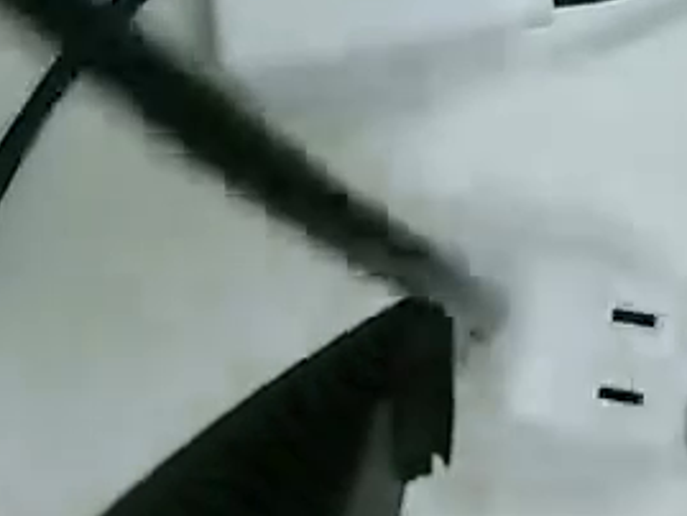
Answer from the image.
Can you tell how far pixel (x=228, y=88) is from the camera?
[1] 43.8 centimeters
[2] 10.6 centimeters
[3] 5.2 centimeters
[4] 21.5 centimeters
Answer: 4
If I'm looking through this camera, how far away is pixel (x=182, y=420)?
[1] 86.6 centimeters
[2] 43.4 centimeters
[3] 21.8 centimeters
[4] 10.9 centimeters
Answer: 3
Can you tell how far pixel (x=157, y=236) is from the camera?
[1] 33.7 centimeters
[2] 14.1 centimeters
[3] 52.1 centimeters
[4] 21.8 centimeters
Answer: 4
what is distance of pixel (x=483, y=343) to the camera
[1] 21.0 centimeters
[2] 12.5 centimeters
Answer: 1
